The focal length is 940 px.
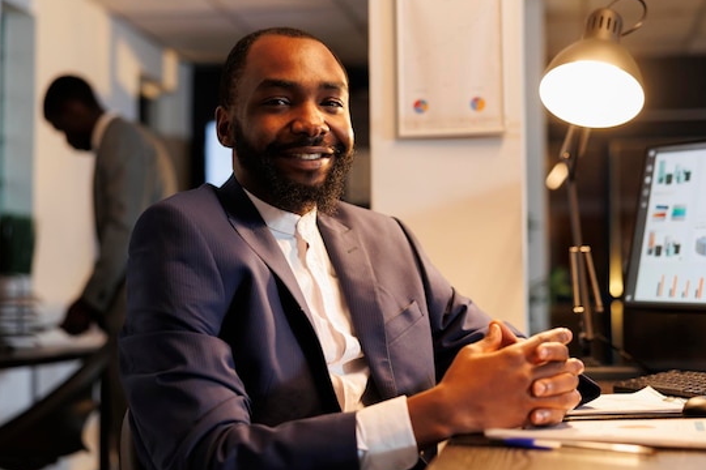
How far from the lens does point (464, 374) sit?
3.72ft

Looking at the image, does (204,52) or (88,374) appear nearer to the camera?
(88,374)

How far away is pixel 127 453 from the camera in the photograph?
1180mm

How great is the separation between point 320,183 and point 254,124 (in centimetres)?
14

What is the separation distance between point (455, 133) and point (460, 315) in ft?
3.87

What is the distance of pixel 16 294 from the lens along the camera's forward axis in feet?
13.1

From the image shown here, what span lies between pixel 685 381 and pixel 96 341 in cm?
377

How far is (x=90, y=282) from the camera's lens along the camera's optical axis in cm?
347

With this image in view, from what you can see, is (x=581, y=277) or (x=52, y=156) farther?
(x=52, y=156)

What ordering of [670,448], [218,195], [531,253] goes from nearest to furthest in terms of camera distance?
[670,448], [218,195], [531,253]

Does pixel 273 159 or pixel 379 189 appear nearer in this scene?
pixel 273 159

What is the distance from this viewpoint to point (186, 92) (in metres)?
6.88

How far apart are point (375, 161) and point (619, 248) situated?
434 centimetres

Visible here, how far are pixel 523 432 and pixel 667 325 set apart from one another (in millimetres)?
1695

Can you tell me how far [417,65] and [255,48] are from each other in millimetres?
1343

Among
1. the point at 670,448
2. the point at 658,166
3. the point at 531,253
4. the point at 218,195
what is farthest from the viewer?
the point at 531,253

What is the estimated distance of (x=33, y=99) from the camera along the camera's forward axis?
442cm

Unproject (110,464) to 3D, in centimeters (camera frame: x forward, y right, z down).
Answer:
(402, -104, 98)

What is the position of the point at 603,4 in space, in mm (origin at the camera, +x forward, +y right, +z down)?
(5594, 1489, -1373)

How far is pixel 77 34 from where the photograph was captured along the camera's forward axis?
4960 mm

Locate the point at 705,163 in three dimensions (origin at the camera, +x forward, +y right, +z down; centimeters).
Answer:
(189, 71, -14)

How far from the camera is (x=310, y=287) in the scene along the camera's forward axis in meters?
1.47

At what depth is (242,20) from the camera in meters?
5.72
